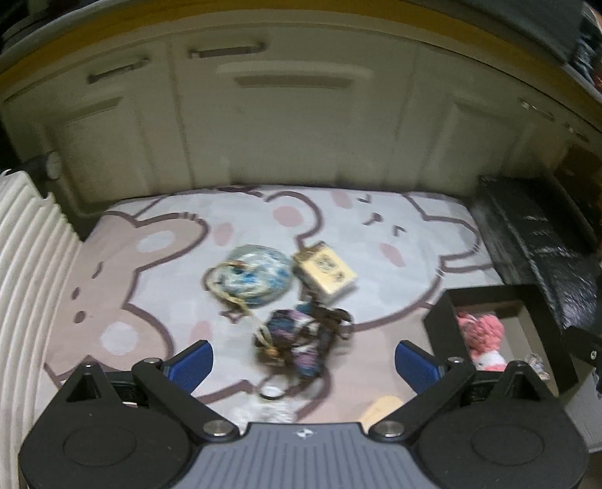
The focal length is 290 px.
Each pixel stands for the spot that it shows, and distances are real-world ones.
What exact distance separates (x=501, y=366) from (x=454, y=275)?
18.8cm

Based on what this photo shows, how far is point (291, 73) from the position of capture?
1.176 feet

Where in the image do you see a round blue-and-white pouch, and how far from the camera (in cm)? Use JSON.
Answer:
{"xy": [254, 278], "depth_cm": 35.0}

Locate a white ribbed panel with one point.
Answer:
[21,272]

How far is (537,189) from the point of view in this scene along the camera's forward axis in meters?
0.47

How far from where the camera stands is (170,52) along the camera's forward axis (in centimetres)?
30.1

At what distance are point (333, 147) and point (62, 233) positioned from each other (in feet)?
1.60

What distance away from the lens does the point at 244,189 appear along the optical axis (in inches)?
20.03

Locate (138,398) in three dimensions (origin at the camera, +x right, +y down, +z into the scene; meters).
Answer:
(-0.054, 0.050, 0.073)

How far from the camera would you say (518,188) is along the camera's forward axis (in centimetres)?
46.6

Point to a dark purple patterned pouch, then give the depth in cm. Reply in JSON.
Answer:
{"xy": [300, 342], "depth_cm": 28.1}

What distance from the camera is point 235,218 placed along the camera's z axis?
46.1cm

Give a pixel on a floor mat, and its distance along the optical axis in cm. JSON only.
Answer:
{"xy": [381, 226], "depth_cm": 47.5}

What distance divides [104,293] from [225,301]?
19.5cm

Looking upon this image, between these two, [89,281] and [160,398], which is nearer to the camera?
[160,398]

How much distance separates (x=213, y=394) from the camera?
0.28 metres

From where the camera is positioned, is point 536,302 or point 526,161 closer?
point 536,302

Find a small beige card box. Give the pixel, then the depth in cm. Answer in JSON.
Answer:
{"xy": [327, 274], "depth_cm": 36.9}

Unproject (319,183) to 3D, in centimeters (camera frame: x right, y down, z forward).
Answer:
(3.4, -11.4, 52.5)

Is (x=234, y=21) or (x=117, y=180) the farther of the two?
(x=117, y=180)

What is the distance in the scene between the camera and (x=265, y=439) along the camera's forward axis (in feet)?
0.17

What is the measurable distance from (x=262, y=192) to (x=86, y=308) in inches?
14.01
